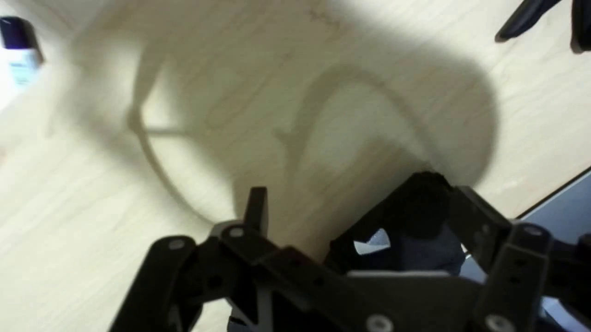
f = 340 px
When the surface at (560, 266) and the surface at (322, 41) are compared by camera distance, the farther is the surface at (322, 41).
The camera sees the surface at (87, 47) at a depth of 20.1 cm.
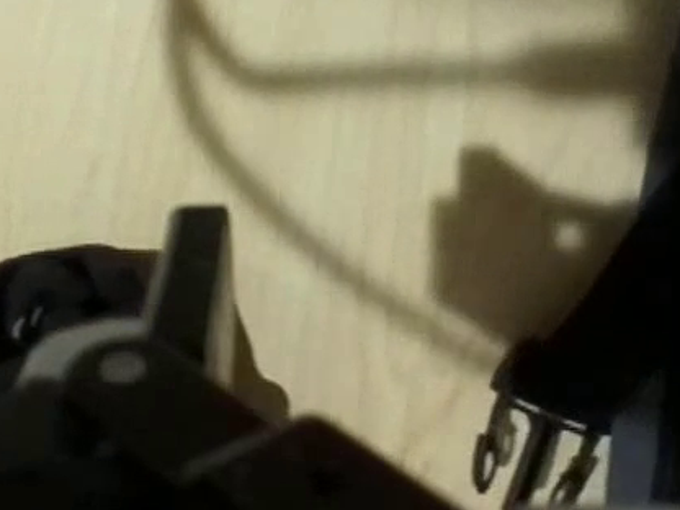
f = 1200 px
When the surface at (239, 15) and the surface at (479, 437) are compared by camera distance, the farther is the surface at (479, 437).
The camera sees the surface at (107, 424) at a depth of 10.9 cm.
